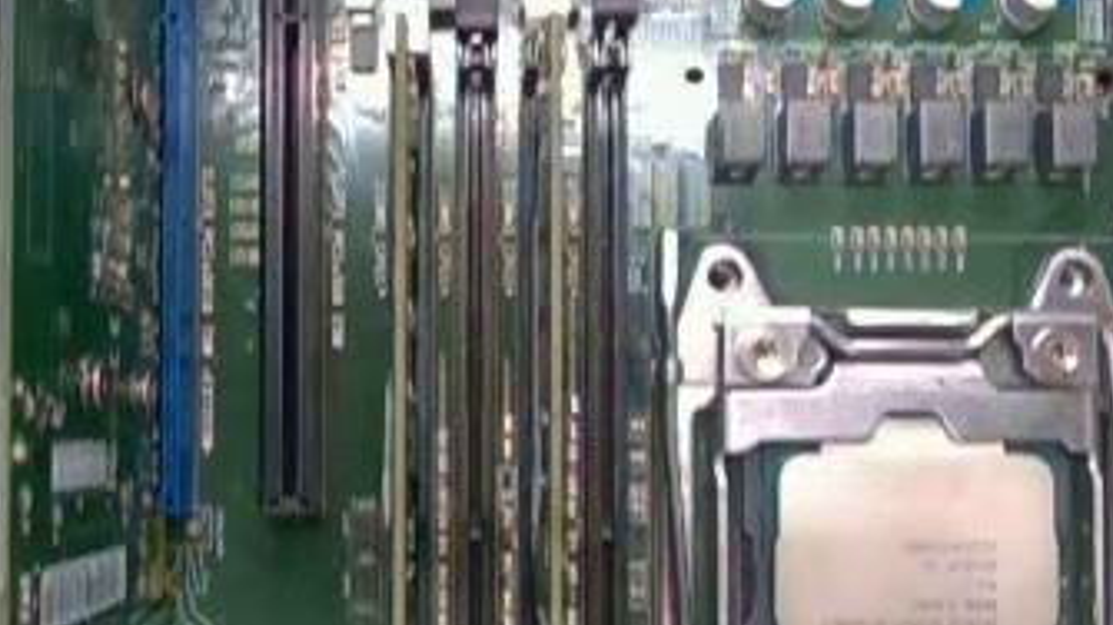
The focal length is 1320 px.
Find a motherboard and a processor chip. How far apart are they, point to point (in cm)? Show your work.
Motherboard: pixel (606, 247), depth ~ 20.7 cm
Processor chip: pixel (915, 553), depth ~ 20.1 cm
Difference across the image ~ 6.7 cm
Depth difference = 20.7 - 20.1 = 0.6 cm
Straight-line distance = sqrt(difference across the image**2 + depth difference**2) = sqrt(6.7**2 + 0.6**2) = 6.7 cm
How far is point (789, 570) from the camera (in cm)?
20.2
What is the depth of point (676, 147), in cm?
20.9
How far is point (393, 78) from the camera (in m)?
0.187
